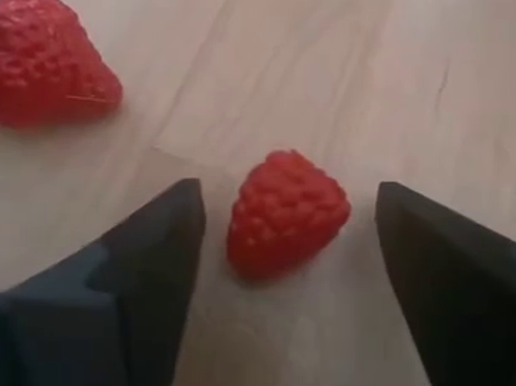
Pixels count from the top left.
Would 'it's to the right of the small red raspberry @ (285,210)' be a correct hint for locating the strawberry @ (39,63) in this photo? Answer: No
If a banner gradually covered the image from the bottom up, which of the small red raspberry @ (285,210) or the strawberry @ (39,63) would be hidden first? Answer: The small red raspberry
To centre the strawberry @ (39,63) in the frame, would a right or left pan of the camera help? Answer: Left
